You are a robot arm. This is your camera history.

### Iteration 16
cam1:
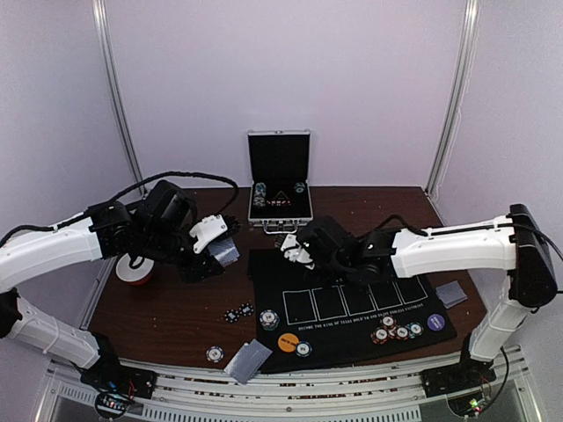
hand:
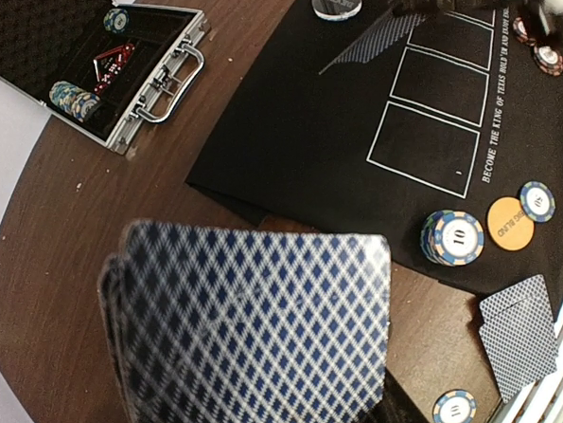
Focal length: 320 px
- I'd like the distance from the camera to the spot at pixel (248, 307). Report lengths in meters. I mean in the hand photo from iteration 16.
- 0.056 meters

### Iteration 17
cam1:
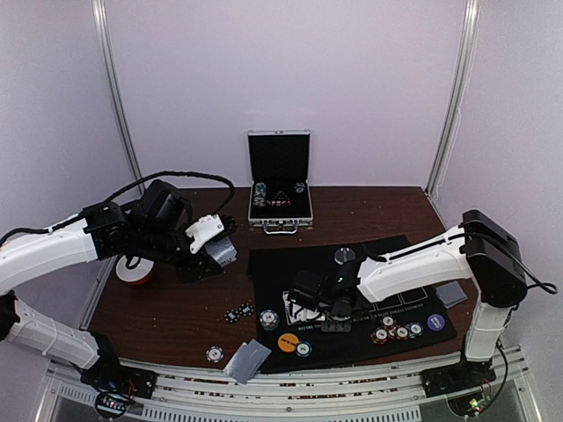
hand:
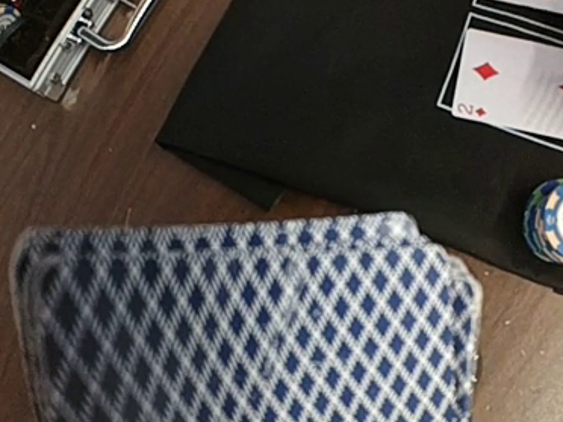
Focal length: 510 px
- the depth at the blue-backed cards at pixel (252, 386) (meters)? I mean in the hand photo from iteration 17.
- 0.060 meters
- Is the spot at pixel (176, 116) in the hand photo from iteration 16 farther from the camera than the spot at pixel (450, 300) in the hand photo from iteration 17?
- Yes

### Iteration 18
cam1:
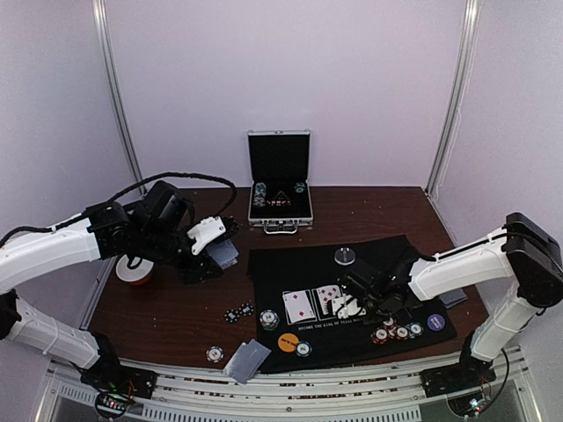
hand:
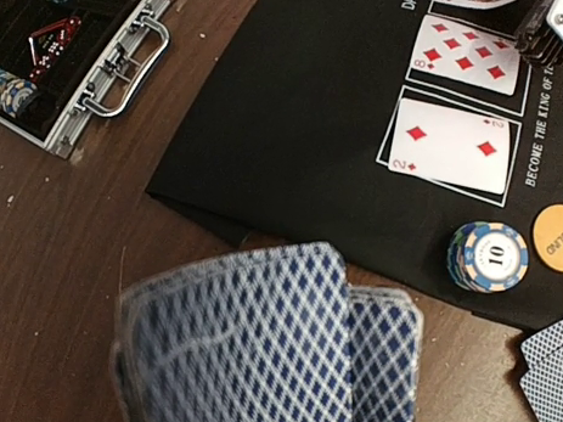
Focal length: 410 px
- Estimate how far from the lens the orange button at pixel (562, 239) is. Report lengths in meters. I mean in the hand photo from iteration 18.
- 0.234 meters
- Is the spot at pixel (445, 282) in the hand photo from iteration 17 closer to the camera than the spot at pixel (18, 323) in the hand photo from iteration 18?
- Yes
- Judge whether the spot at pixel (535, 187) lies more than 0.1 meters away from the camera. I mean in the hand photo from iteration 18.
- Yes
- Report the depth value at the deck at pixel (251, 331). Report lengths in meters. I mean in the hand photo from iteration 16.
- 0.056 meters
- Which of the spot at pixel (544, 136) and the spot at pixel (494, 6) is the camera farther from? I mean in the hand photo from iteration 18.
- The spot at pixel (494, 6)
